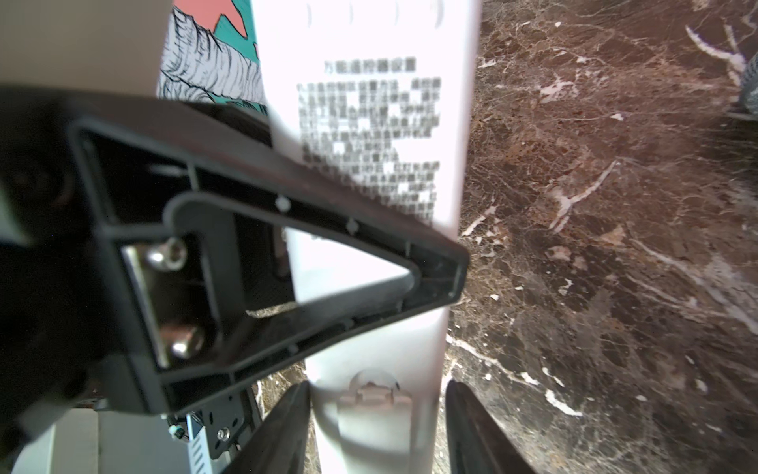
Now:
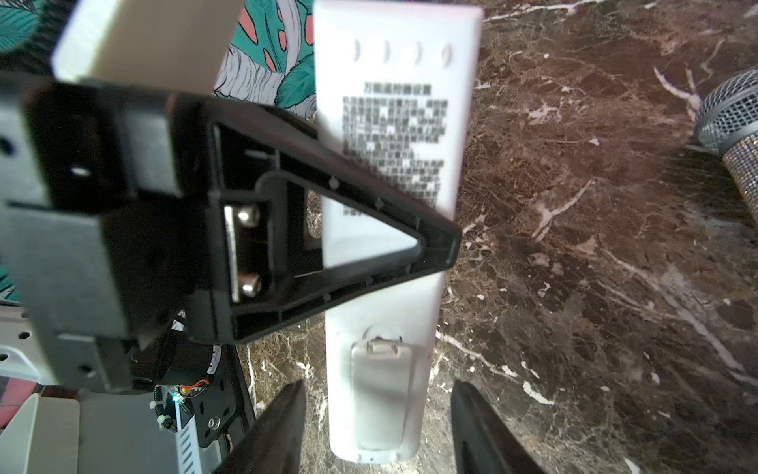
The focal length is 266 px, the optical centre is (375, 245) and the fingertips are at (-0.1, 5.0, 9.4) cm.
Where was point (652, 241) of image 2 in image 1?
[691, 227]
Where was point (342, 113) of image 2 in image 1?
[297, 105]
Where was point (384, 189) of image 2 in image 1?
[359, 205]
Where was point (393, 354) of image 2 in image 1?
[388, 405]
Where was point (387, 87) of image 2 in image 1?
[354, 65]
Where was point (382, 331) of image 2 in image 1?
[375, 377]
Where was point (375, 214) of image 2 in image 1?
[347, 241]
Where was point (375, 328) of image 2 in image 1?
[365, 373]
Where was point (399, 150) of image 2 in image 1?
[378, 151]
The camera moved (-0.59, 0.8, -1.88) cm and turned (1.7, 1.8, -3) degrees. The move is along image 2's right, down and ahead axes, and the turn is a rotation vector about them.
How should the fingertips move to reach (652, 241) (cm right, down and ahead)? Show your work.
In image 1: (691, 227)
Lens distortion: small
Without the rotation = (691, 227) rotated by (-1.7, -1.8, 3) degrees = (672, 251)
Parallax in x = 672 − 652 = 20 px
Pixels from centre = 672 − 375 = 297 px
Depth = (focal length × move right − pixels from centre × move ahead) ÷ parallax = (266 × (-0.59) − 297 × (-1.88)) ÷ 20 = (-156.94 − (-558.36)) ÷ 20 = 401.42 ÷ 20 = 20.1 cm
Right of the camera = (x − centre x) × depth ÷ focal length = (652 − 375) × 20.1 ÷ 266 = 20.9 cm
Down from the camera = (y − centre y) × depth ÷ focal length = (241 − 245) × 20.1 ÷ 266 = -0.3 cm
From the fingertips = (right, down, depth) − fingertips = (20.9, -0.3, 20.1) − (-0.1, 5.0, 9.4) = (21.0, -5.3, 10.7) cm
Between the fingers? no
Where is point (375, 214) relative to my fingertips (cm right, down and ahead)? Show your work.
In image 1: (347, 241)
Lens distortion: small, but non-square pixels can throw off triangulation
Estimated depth ≈ 8.1 cm
Right of the camera = (x − centre x) × depth ÷ focal length = (375 − 375) × 8.1 ÷ 266 = 0.0 cm
Down from the camera = (y − centre y) × depth ÷ focal length = (214 − 245) × 8.1 ÷ 266 = -0.9 cm
From the fingertips = (right, down, depth) − fingertips = (0.0, -0.9, 8.1) − (-0.1, 5.0, 9.4) = (0.1, -5.9, -1.3) cm
Between the fingers? no
